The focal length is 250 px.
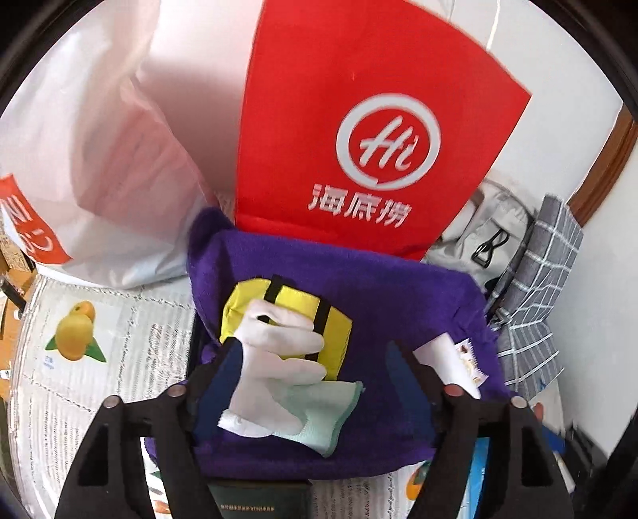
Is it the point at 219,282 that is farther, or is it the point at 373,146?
the point at 219,282

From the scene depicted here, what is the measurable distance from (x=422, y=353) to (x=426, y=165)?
0.549 ft

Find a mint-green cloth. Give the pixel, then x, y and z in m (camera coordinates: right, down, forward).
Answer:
(335, 411), at (0.016, 0.105, 0.171)

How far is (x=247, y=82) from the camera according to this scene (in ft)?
0.401

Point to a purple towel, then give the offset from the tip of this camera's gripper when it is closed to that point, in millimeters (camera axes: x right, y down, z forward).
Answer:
[379,288], offset (73, -23, 142)

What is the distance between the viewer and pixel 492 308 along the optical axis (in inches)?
11.36

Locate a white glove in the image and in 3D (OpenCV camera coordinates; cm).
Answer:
(279, 359), at (-2.3, 5.4, 15.3)

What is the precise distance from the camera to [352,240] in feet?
0.814

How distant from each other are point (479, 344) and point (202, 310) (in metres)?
0.314

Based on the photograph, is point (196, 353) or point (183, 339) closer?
point (196, 353)

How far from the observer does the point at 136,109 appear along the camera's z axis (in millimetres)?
95

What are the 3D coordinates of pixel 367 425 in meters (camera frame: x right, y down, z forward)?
(0.047, 0.133, 0.188)

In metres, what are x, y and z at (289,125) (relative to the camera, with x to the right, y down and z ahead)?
(-0.018, -0.108, 0.150)

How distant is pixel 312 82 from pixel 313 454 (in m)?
0.268

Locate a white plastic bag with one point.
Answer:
[100, 160]

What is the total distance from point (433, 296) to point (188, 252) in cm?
28.5

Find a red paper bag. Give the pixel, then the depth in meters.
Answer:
[359, 120], 0.147 meters

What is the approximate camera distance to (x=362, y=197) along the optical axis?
0.675 ft

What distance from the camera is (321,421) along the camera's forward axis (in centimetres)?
16.6

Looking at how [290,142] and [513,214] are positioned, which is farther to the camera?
[513,214]

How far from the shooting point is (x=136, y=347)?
0.560ft

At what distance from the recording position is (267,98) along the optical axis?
0.132m
